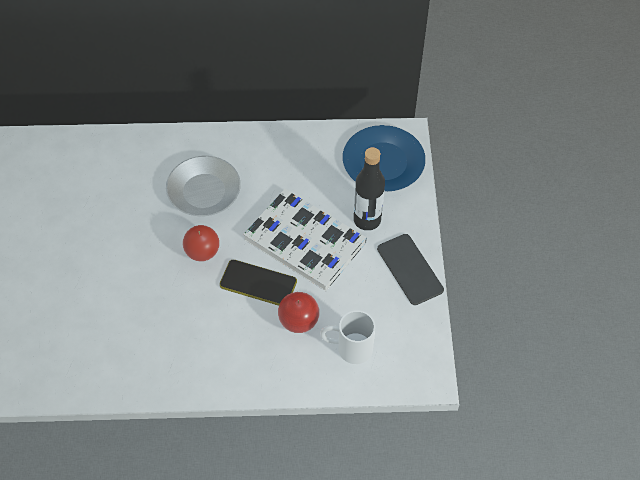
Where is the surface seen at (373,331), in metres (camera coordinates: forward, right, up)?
(2.019, 0.102, -0.175)

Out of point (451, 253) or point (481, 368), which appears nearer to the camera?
point (481, 368)

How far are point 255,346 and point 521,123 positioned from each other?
1.68m

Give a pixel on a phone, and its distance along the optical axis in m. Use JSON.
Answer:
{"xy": [410, 269], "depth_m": 2.195}

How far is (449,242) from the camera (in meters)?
3.22

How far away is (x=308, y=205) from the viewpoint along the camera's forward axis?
2.26m

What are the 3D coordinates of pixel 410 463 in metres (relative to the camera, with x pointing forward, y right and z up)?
(2.836, 0.243, -0.599)

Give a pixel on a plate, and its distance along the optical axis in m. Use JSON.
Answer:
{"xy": [394, 155], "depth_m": 2.359}

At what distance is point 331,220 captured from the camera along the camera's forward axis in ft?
7.36

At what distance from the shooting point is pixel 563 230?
3.24m

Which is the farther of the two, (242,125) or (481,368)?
(481,368)

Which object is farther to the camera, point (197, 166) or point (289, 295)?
point (197, 166)

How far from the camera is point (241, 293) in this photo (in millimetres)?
2162

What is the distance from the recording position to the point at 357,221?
2244 mm

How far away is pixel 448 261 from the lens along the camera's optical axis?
3180 millimetres

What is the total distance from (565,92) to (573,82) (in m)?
0.06

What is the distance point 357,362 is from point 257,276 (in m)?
0.28

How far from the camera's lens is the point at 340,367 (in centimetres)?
208.2

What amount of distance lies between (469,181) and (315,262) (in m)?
1.27
